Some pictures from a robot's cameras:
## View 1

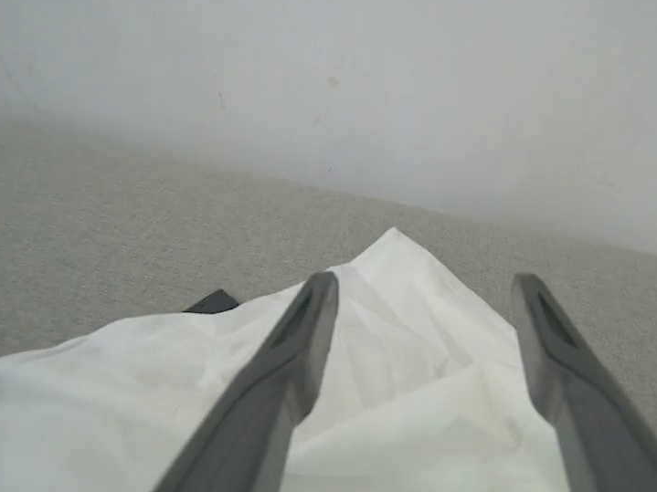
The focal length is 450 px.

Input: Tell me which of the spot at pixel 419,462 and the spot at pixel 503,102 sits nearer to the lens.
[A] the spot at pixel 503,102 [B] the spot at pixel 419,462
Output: [B]
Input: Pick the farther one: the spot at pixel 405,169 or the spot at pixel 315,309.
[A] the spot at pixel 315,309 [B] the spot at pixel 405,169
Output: [B]
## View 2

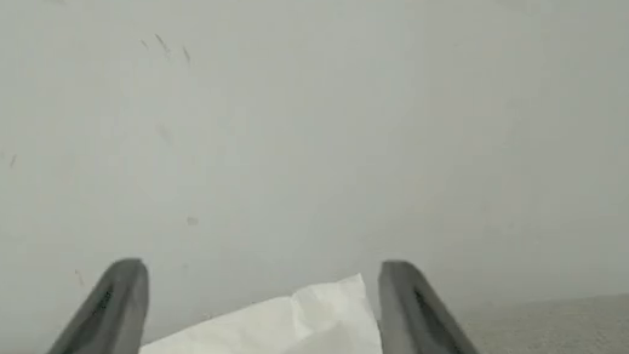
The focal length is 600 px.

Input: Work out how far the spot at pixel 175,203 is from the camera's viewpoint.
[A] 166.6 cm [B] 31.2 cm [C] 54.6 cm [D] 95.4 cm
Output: [C]
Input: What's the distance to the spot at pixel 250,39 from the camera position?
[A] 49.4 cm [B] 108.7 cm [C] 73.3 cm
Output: [A]
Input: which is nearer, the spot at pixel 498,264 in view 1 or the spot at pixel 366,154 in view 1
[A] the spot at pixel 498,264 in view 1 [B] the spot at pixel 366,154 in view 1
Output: [A]
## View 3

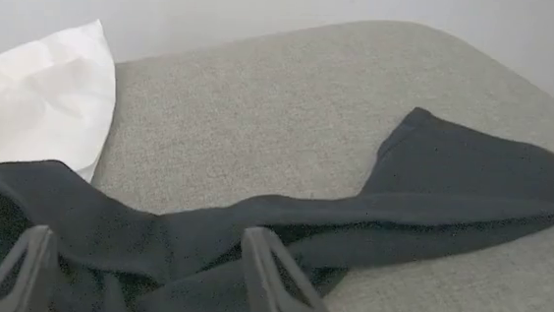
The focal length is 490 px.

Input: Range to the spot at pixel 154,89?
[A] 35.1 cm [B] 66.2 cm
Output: [A]
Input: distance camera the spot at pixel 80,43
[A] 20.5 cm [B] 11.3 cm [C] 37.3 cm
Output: [C]
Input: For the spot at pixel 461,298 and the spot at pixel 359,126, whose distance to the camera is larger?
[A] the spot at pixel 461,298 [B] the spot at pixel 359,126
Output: [B]
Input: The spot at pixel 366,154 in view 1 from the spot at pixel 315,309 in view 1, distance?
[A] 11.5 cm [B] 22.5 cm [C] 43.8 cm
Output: [C]
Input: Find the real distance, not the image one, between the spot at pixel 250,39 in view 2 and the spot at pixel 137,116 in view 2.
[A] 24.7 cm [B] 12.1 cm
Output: [B]
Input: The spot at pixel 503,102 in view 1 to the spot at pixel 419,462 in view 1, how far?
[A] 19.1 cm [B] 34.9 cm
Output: [B]
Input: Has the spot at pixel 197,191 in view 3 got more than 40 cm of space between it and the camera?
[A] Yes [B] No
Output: [B]
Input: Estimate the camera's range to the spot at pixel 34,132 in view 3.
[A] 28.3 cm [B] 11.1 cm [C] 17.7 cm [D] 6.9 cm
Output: [A]
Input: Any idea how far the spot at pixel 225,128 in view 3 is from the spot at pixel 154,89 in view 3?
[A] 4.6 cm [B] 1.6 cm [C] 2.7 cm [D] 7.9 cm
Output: [D]
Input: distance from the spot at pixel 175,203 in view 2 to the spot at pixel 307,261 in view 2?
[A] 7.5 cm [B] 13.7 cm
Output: [B]
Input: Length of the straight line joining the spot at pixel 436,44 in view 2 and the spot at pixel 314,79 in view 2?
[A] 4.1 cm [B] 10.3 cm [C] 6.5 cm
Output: [B]
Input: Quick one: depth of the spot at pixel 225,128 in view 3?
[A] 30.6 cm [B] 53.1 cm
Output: [A]
